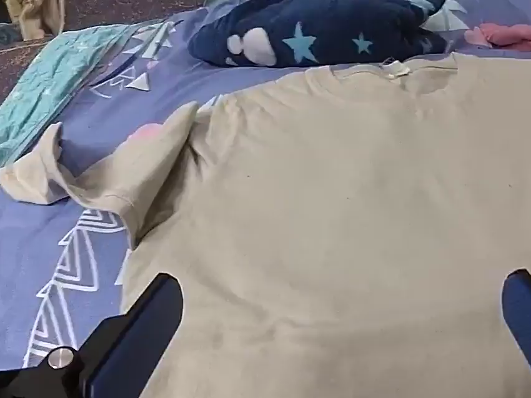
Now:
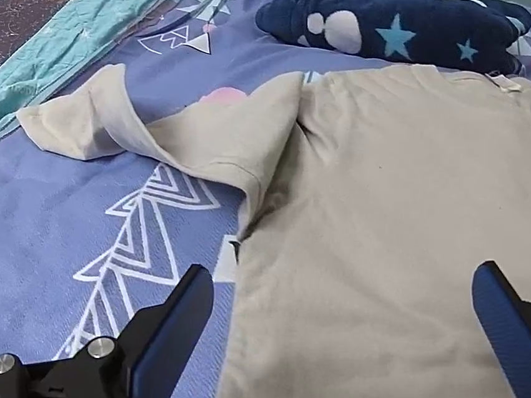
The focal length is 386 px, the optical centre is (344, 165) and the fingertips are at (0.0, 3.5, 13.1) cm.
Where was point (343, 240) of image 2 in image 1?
[203, 243]
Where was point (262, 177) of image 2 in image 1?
[137, 202]
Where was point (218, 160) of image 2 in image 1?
[107, 194]
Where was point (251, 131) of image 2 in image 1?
[138, 164]
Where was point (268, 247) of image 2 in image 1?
[146, 255]
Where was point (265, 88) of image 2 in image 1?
[168, 121]
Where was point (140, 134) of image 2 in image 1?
[66, 180]
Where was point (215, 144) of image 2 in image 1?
[116, 179]
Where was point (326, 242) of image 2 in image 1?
[192, 247]
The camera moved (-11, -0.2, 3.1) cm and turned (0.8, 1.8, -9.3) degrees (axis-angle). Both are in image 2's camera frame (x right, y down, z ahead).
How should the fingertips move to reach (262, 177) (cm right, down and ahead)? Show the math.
Match in image 1: (137, 202)
Lens distortion: too large to triangulate
Depth by eye ≈ 20.7 cm
Right of the camera = (x - centre x) * depth / focal length = (262 - 344) * 20.7 / 386 = -4.4 cm
Down from the camera = (y - centre y) * depth / focal length = (177 - 165) * 20.7 / 386 = 0.6 cm
From the fingertips = (right, down, depth) - fingertips = (-4.4, 0.6, 20.7) - (0.0, 3.5, 13.1) = (-4.4, -2.9, 7.6) cm
Is that point where the fingertips would close? no
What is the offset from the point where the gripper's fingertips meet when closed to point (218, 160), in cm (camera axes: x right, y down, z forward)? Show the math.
Match in image 1: (107, 194)
Lens distortion: too large to triangulate
Depth by eye ≈ 20.3 cm
Right of the camera ≈ -6.9 cm
Down from the camera ≈ -0.3 cm
From the fingertips = (right, down, depth) - fingertips = (-6.9, -0.3, 20.3) - (0.0, 3.5, 13.1) = (-6.9, -3.8, 7.2) cm
Is that point where the fingertips would close? no
